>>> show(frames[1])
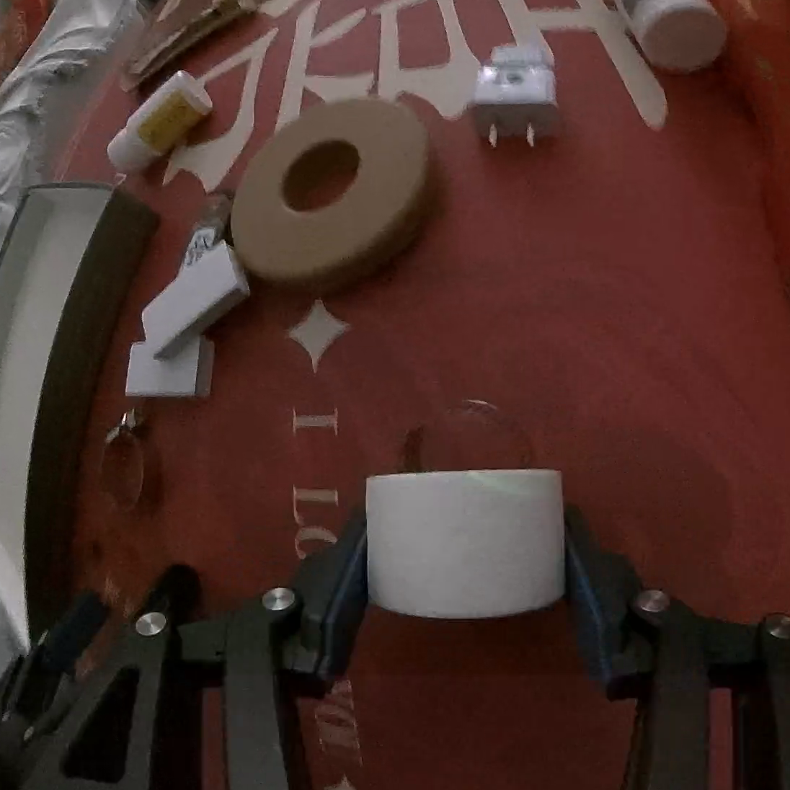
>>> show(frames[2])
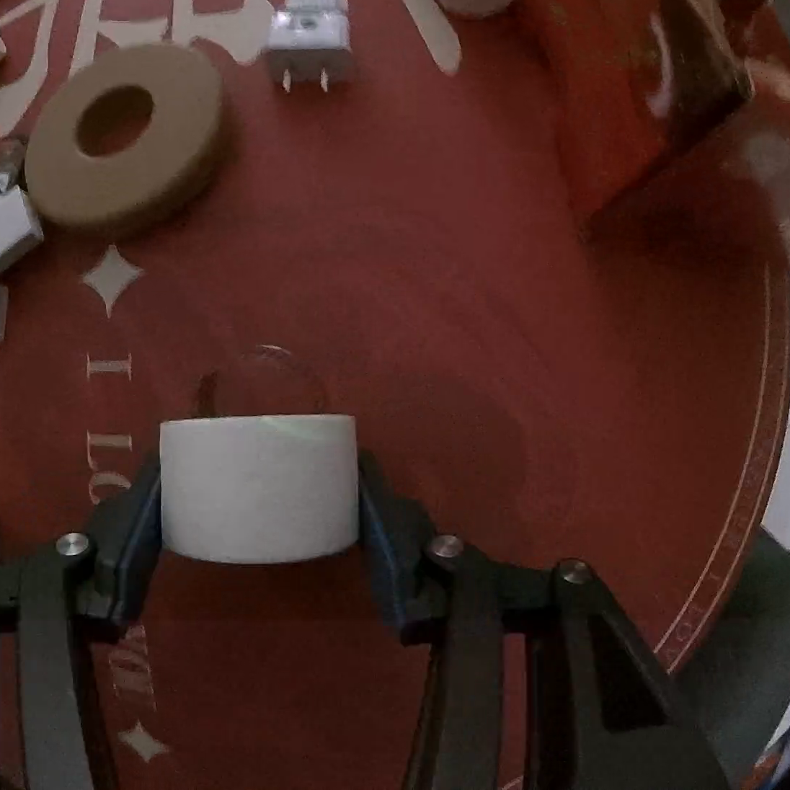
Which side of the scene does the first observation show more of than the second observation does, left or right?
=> Left
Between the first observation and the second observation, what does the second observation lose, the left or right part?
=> Left
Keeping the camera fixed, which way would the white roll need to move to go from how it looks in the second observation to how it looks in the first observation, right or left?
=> Right
